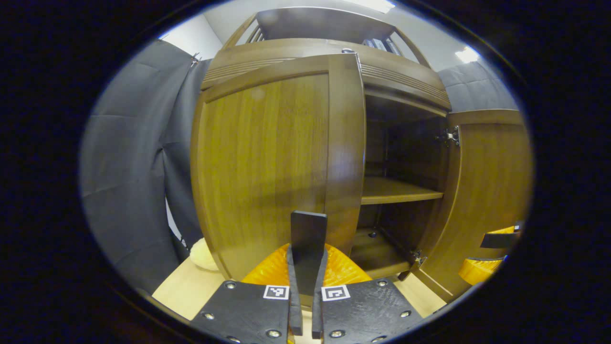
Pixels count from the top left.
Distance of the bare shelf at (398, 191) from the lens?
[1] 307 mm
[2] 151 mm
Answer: 1
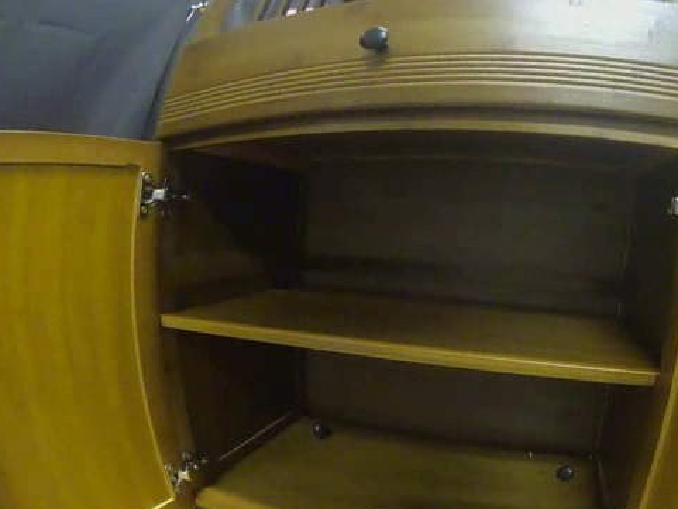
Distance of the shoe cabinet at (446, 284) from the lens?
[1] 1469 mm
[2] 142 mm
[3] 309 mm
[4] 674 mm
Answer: 4
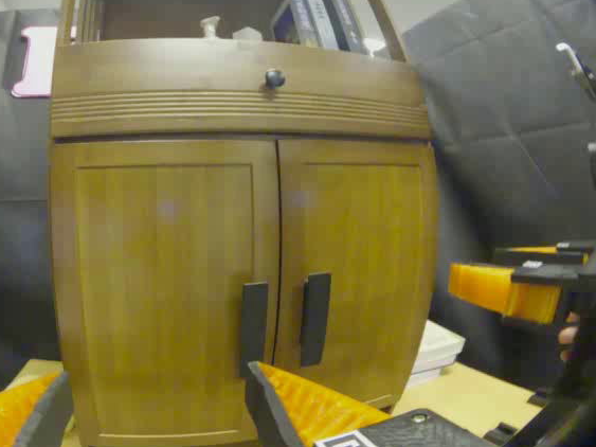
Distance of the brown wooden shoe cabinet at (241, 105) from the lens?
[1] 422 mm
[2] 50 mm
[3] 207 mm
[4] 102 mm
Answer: 1
